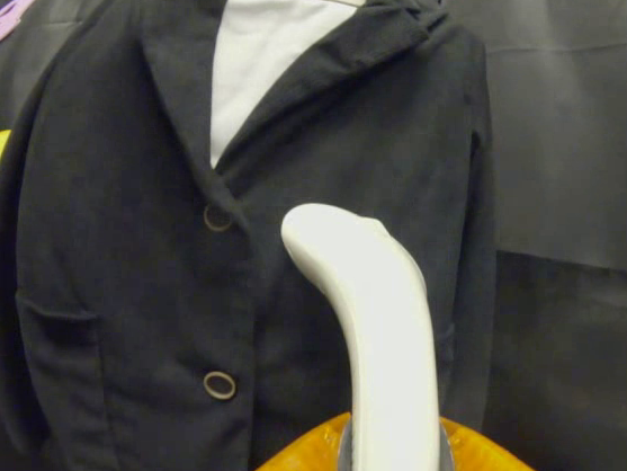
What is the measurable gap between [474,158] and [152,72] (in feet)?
0.885

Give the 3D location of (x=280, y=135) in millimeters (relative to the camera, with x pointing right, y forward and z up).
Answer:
(-26, 245, 79)

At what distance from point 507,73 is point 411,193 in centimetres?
45.5

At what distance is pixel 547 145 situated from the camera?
0.417m

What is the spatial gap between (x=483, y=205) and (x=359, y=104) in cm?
14.4

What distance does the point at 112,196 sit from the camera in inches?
8.42

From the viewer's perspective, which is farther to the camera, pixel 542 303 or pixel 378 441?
pixel 542 303

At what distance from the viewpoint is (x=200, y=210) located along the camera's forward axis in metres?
0.225

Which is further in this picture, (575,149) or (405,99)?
(575,149)

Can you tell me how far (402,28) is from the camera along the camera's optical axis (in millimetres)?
268

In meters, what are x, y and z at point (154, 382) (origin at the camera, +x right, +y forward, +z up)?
(-0.112, 0.206, -0.104)

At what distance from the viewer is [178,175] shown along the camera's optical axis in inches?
8.89

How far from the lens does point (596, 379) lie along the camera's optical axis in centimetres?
31.5

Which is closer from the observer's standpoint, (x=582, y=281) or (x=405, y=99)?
(x=405, y=99)

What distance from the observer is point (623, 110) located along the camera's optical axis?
1.023 ft

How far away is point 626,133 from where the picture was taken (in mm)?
309

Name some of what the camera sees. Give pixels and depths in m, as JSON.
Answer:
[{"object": "dark jacket", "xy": [144, 236], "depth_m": 0.220}, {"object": "white shirt", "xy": [257, 55], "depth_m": 0.242}, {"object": "garment steamer", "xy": [381, 358], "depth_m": 0.121}]

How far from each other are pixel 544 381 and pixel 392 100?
44.8 cm
